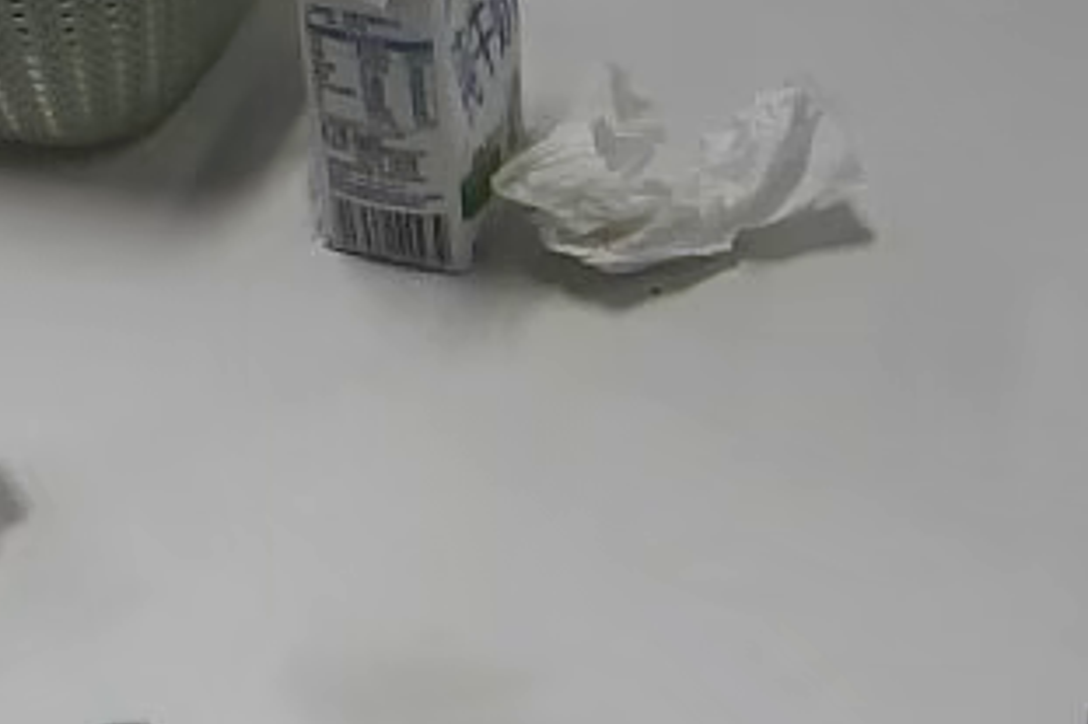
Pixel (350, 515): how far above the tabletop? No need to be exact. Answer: approx. 0 mm
